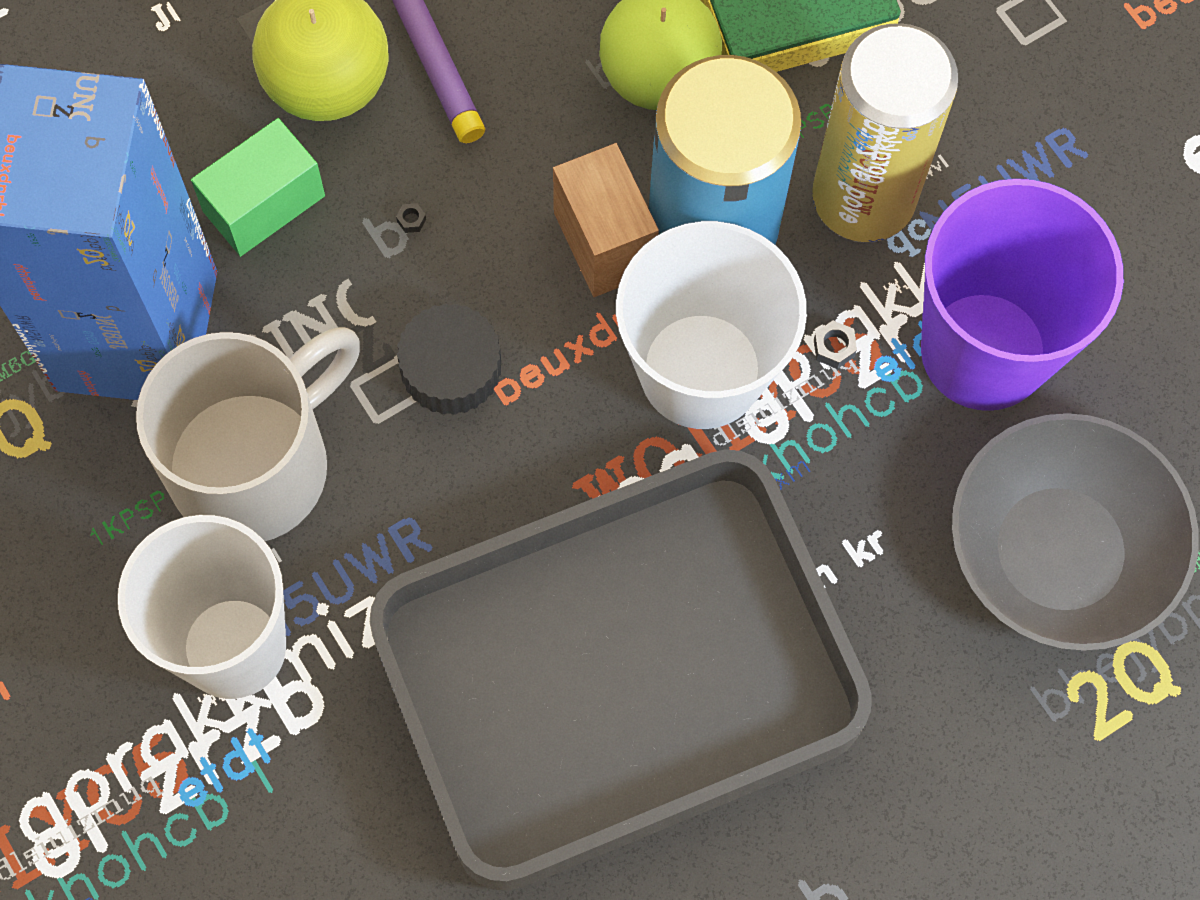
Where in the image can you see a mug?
(242, 426)

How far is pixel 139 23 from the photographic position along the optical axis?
1.15 m

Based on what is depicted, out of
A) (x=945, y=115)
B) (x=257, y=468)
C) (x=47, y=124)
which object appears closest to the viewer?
(x=47, y=124)

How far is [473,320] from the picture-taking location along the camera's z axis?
3.518ft

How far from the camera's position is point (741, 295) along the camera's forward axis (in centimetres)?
106.7

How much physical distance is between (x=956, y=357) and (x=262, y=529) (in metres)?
0.34

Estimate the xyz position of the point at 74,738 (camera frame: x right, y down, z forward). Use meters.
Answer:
(-0.245, 0.134, 1.026)

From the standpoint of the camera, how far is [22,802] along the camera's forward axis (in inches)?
40.00

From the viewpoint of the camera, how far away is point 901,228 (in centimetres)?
110.6

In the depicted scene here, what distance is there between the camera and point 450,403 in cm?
106.5

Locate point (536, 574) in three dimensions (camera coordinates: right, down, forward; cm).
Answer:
(-3.0, 5.9, 105.1)

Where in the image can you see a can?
[724,146]

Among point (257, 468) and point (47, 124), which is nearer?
point (47, 124)

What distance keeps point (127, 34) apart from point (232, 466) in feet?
0.81

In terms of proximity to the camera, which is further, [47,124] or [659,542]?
[659,542]

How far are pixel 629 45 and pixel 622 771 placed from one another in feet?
1.17

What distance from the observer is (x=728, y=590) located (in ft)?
3.44

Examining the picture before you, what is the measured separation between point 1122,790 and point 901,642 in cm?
12.2

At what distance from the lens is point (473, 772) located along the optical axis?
1020mm
